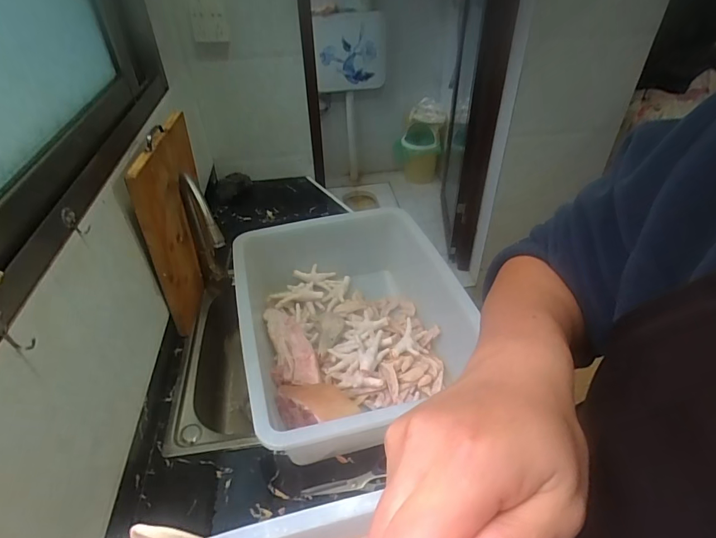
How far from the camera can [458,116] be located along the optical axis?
1.539 meters

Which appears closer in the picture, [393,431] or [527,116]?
[393,431]

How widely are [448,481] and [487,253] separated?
144.5 centimetres

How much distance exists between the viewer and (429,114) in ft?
5.352

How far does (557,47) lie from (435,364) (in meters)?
0.715

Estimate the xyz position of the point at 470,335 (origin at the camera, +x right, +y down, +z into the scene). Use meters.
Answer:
(0.214, 0.126, 0.809)

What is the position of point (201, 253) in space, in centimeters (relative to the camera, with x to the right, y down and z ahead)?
(-34.0, -3.3, 92.5)

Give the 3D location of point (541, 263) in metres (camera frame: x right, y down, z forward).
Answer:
(0.144, -0.004, 0.335)

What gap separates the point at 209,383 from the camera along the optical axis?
1005 millimetres

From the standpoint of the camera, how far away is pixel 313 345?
0.826m

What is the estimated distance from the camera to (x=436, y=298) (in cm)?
104.5

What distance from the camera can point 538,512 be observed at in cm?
15.5

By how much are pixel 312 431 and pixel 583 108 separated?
105.2cm

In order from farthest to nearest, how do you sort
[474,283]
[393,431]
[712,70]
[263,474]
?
[474,283] → [712,70] → [263,474] → [393,431]

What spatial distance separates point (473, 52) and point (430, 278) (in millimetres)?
553

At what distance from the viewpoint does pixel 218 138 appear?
123.0 centimetres

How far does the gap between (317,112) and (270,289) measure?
46.3 cm

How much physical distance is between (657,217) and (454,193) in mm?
1657

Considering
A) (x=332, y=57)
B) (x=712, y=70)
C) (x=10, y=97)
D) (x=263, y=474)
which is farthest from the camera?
(x=332, y=57)

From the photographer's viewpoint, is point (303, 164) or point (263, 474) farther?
point (303, 164)

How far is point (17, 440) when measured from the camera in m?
0.411

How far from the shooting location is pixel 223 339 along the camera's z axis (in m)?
1.004
